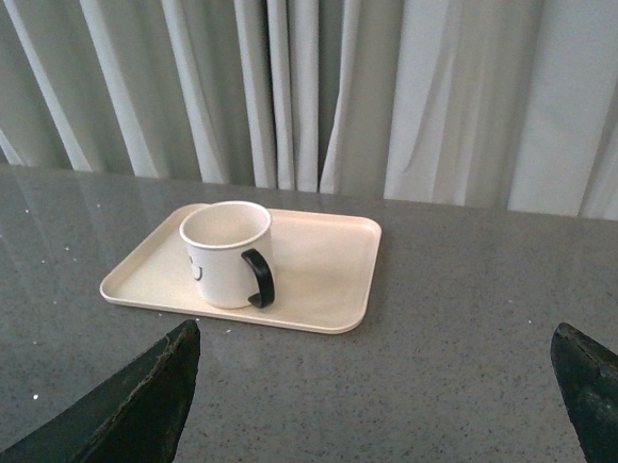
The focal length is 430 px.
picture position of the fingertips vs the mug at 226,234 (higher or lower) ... lower
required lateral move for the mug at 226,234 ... left
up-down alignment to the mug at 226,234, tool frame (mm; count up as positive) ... -163
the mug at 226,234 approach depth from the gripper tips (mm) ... 336
